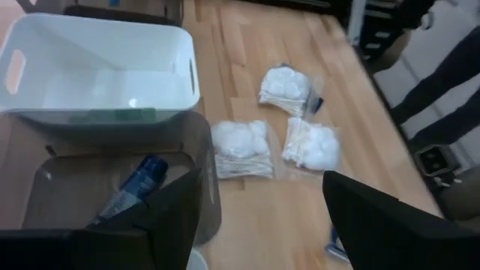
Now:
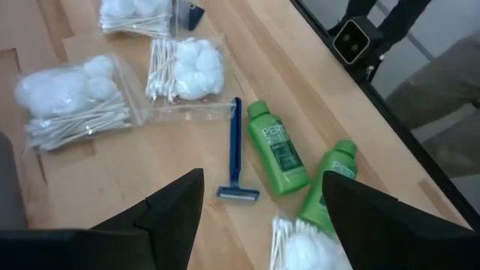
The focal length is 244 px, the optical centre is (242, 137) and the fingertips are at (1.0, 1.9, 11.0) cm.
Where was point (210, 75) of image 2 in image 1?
[329, 156]
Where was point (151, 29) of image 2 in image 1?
[292, 108]
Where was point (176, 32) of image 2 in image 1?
[306, 114]
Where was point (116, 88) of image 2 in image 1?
[267, 147]
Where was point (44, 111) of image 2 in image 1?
[227, 152]
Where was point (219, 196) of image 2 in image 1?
[326, 250]
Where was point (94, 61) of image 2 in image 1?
[256, 124]
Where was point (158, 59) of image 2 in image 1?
[294, 133]
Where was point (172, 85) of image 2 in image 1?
[301, 155]
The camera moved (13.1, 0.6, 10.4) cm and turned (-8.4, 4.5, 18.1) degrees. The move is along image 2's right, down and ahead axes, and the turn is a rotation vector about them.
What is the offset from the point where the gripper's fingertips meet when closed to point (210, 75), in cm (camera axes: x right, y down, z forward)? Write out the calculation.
Match in image 1: (329, 156)
Lens distortion: small
With the camera's turn undone = (329, 156) rotated by (8.4, -4.5, -18.1) degrees = (305, 96)
Shift in x = 305 - 210 = 95 px
Pixels from centre = 305 - 242 = 63 px
Depth = (focal length × move right - pixels from centre × move ahead) / shift = (244 × 13.1 - 63 × 10.4) / 95 = (3196.4 - 655.2) / 95 = 2541.2 / 95 = 26.7 cm
Right of the camera = (x - centre x) × depth / focal length = (210 - 242) × 26.7 / 244 = -3.5 cm
Down from the camera = (y - centre y) × depth / focal length = (75 - 137) × 26.7 / 244 = -6.8 cm
From the fingertips = (right, down, depth) - fingertips = (-3.5, -6.8, 26.7) - (1.0, 1.9, 11.0) = (-4.5, -8.7, 15.7) cm
Is that point where the fingertips would close? no
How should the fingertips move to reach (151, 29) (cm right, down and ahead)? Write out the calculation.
Match in image 1: (292, 108)
Lens distortion: small
With the camera's turn undone = (292, 108) rotated by (8.4, -4.5, -18.1) degrees = (257, 60)
Shift in x = 257 - 151 = 106 px
Pixels from centre = 257 - 242 = 15 px
Depth = (focal length × move right - pixels from centre × move ahead) / shift = (244 × 13.1 - 15 × 10.4) / 106 = (3196.4 - 156) / 106 = 3040.4 / 106 = 28.7 cm
Right of the camera = (x - centre x) × depth / focal length = (151 - 242) × 28.7 / 244 = -10.7 cm
Down from the camera = (y - centre y) × depth / focal length = (29 - 137) × 28.7 / 244 = -12.7 cm
From the fingertips = (right, down, depth) - fingertips = (-10.7, -12.7, 28.7) - (1.0, 1.9, 11.0) = (-11.7, -14.6, 17.7) cm
Is that point where the fingertips would close? no
